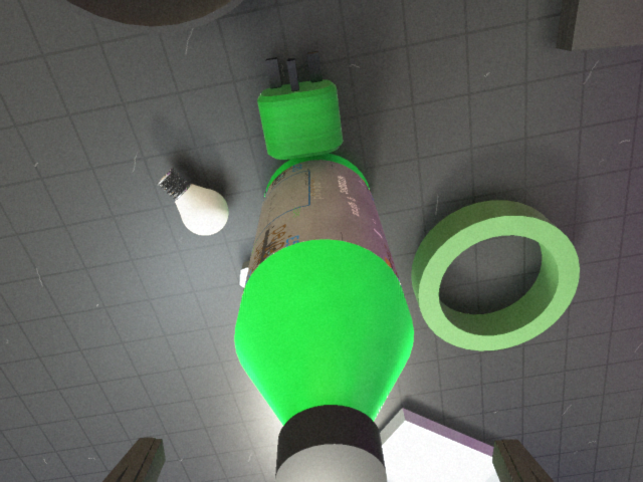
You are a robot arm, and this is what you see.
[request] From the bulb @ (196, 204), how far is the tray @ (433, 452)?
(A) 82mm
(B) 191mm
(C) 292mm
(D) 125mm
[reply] C
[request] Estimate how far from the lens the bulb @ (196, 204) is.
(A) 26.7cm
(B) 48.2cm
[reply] A
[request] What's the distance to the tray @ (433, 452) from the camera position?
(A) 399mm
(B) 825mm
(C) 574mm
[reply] A
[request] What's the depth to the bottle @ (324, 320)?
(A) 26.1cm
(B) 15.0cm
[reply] B
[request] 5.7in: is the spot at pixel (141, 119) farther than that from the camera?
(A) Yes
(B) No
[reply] A
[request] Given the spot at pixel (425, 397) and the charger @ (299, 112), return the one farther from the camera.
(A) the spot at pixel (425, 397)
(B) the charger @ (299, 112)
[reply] A
